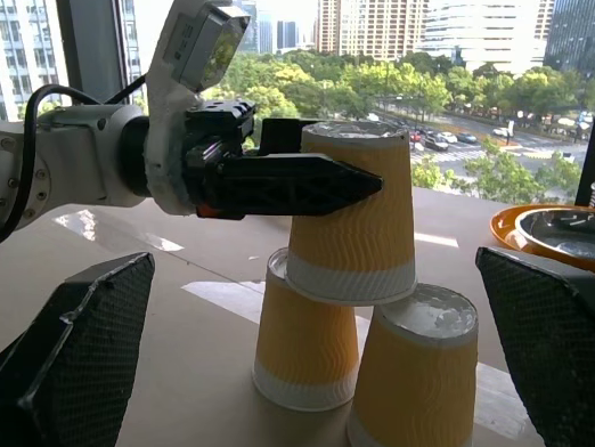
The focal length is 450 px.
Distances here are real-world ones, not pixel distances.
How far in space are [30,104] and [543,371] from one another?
0.811 feet

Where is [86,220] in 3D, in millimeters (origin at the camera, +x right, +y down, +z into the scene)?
(-281, -4, 592)

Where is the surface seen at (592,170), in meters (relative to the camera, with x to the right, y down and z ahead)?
(0.437, -0.079, 0.699)

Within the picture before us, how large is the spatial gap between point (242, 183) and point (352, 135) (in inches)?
2.24

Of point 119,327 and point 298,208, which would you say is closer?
point 119,327

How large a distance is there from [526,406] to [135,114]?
0.235 meters

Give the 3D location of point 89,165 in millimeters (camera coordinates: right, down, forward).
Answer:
(-115, -32, 246)

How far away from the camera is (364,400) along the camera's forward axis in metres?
0.248

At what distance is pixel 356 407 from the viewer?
0.844ft

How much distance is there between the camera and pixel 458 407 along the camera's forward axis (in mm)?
230

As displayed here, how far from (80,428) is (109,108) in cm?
21.9

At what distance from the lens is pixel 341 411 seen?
0.281m

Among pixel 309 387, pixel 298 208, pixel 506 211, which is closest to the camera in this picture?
pixel 298 208

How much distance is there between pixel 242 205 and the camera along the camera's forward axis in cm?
22.7

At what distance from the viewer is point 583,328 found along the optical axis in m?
0.071

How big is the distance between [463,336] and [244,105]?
163mm

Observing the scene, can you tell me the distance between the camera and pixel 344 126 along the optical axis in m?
0.234

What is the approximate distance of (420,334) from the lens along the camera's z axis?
0.716 ft

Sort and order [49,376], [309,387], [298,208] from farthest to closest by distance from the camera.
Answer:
[309,387] > [298,208] > [49,376]

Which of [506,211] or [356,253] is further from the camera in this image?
[506,211]

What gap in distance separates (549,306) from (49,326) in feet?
0.261

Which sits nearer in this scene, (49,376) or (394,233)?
(49,376)

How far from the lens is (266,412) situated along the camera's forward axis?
11.05 inches
